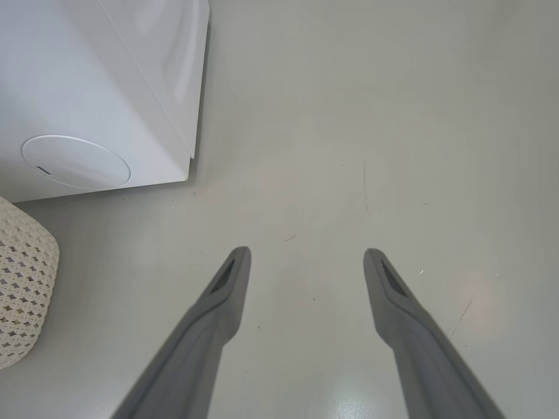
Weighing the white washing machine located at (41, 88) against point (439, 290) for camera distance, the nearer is the white washing machine located at (41, 88).
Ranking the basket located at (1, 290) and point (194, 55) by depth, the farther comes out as point (194, 55).
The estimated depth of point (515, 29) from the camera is 0.446 m.
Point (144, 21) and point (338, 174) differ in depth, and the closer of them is point (144, 21).
